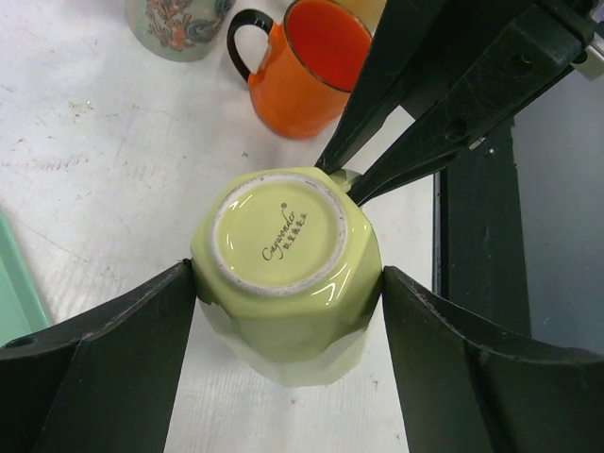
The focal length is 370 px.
> Of the point at (472, 125) and the point at (159, 285), which is a longer way from the camera?
the point at (472, 125)
> Of the point at (115, 331) and the point at (530, 58), which is a longer way from the camera?
the point at (530, 58)
> Of the point at (538, 149) and the point at (417, 200), which is a longer way from the camera?
the point at (538, 149)
> Compute the norm of the vector from the point at (538, 149) to the point at (417, 200).
about 293 millimetres
> depth of the point at (511, 187)
about 497 millimetres
